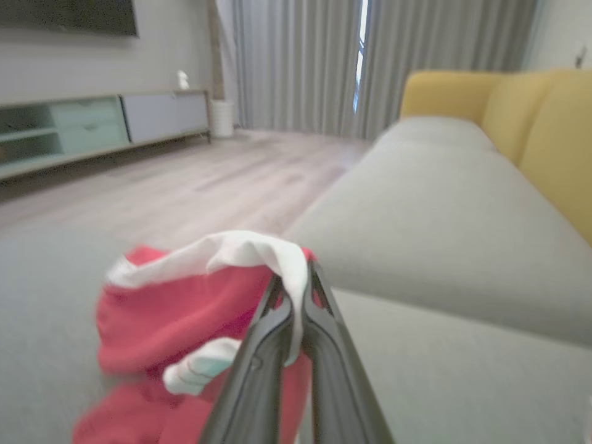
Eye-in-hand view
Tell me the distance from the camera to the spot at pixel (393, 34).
303 cm
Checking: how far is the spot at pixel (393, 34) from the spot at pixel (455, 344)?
344 cm
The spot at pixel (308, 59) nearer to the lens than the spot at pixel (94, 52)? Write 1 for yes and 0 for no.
0
